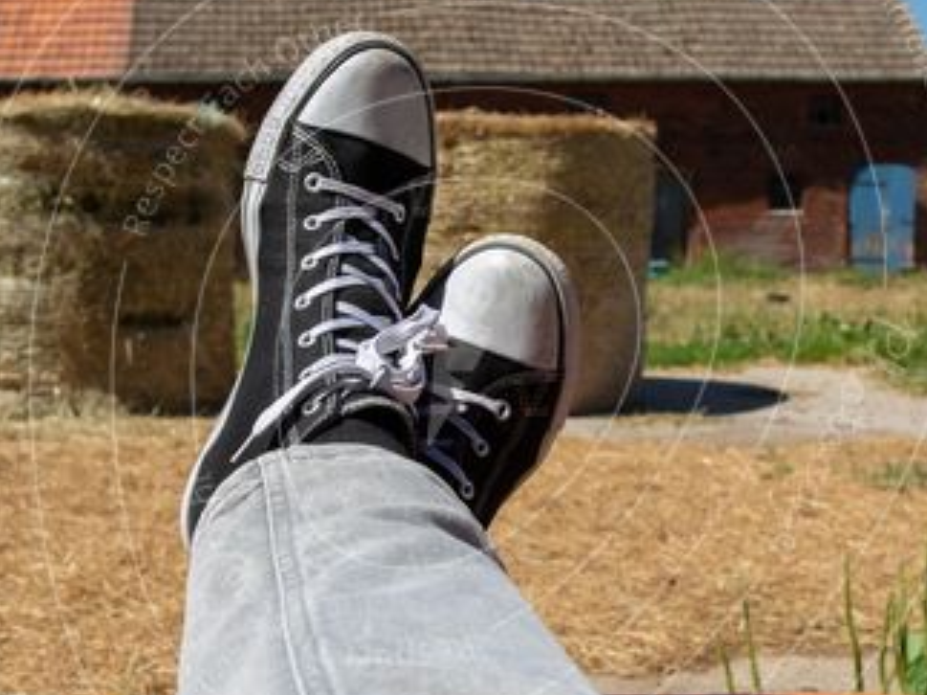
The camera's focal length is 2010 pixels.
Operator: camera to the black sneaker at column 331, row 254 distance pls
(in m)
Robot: The depth is 0.923 m.
